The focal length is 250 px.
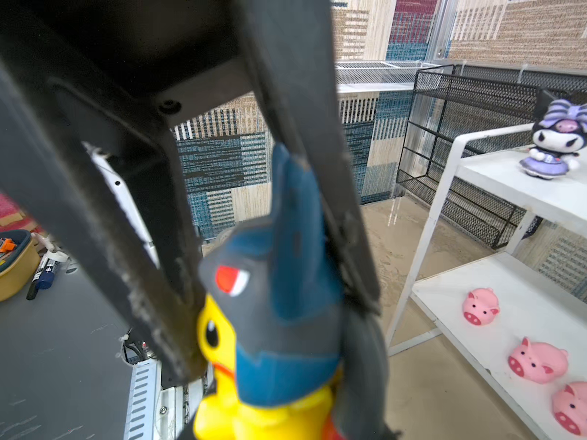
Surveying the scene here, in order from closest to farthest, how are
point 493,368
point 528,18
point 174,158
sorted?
point 174,158 → point 493,368 → point 528,18

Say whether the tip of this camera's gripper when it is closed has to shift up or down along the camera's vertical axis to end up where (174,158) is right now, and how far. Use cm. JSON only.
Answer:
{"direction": "up", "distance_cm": 6.9}

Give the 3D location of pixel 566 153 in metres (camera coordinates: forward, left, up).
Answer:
(0.210, -0.224, 0.051)

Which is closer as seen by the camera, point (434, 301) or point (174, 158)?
point (174, 158)

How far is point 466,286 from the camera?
353 millimetres

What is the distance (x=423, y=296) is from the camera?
339 millimetres

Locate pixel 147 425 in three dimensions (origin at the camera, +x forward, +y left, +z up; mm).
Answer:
(355, 211, -278)

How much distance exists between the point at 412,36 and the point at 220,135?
58.5 cm

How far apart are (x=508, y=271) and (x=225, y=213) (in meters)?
0.65

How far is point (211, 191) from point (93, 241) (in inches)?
27.29

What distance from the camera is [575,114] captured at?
7.61 inches

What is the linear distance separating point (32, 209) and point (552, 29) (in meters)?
0.80

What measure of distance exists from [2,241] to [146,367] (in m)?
0.49

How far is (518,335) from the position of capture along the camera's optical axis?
295 mm

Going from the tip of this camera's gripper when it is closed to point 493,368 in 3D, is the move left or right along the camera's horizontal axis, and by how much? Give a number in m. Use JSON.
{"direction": "right", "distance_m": 0.212}

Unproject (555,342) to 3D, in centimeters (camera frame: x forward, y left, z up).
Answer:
(29.0, -29.5, -12.9)

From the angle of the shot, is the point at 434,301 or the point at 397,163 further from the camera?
the point at 397,163

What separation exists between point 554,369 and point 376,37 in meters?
0.71

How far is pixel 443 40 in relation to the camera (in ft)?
2.28

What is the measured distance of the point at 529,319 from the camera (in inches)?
12.30

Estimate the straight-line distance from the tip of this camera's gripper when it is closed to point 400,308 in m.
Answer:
0.33

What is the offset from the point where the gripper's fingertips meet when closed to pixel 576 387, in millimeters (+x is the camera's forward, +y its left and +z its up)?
(135, -256, -90)

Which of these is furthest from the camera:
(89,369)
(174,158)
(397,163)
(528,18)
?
(397,163)

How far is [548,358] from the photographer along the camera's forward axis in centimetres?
24.8

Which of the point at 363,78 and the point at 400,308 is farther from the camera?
the point at 363,78

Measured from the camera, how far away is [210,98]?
8.9cm

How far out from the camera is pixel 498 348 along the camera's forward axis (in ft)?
0.93
